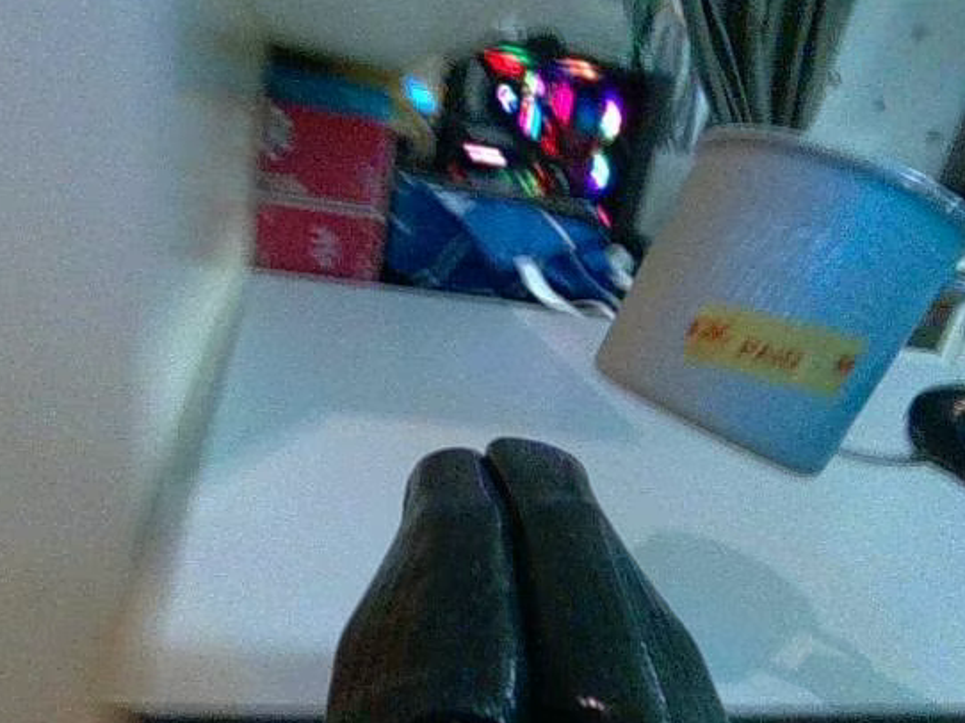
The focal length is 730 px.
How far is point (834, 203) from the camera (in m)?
0.20
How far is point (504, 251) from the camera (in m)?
0.91
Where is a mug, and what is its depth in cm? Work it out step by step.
Position in the image: (784, 294)
Edges: (718, 438), (857, 159)
Span in the image = √((857 − 718)² + (438 − 159)²) = 312 px
Actual span ≈ 8.4 cm
Distance from the camera = focal length × actual span ÷ span in the image = 730 × 8.4 ÷ 312 = 19.7 cm
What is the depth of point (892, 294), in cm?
20.0
